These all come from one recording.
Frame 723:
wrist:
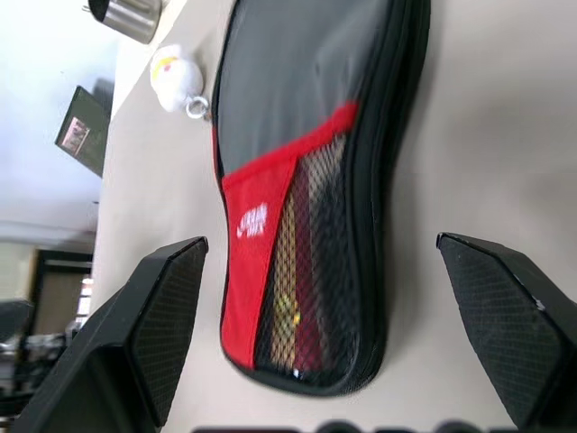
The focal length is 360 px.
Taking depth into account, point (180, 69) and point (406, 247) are 302 millimeters apart.
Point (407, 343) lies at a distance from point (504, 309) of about 72 millimeters.
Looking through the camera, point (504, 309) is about 74 millimeters away.
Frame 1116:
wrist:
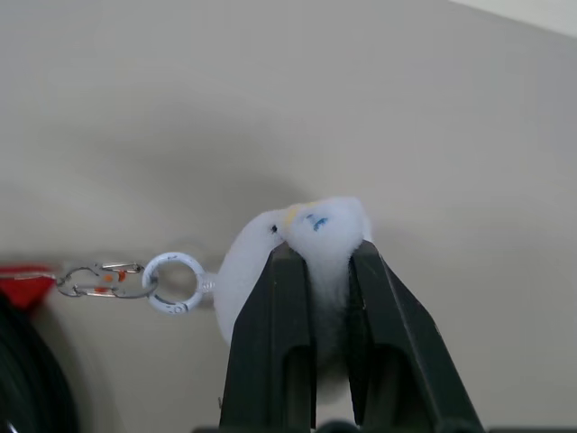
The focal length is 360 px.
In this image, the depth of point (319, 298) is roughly 74 millimeters.
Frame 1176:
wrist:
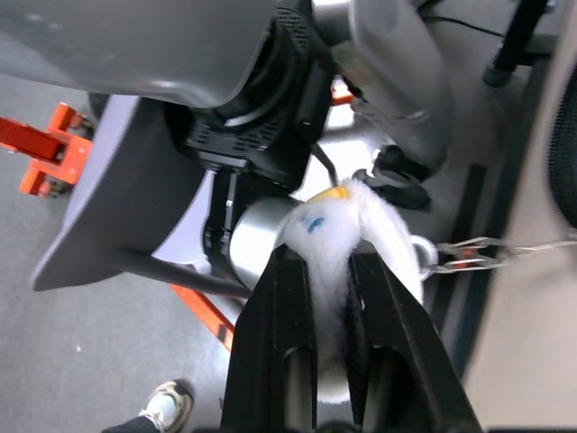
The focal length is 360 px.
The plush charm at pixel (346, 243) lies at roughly 84 millimeters from the camera.
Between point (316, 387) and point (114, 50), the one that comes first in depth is point (316, 387).
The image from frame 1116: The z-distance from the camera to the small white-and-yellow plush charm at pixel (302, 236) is 78 millimeters.
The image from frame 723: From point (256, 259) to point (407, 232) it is 84 millimeters.
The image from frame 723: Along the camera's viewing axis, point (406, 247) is 147 millimeters out.
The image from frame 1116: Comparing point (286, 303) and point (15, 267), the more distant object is point (15, 267).
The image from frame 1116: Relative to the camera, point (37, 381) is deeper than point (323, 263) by 48 millimeters.
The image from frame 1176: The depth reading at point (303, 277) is 73 millimeters.
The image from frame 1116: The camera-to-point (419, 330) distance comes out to 63 millimeters.
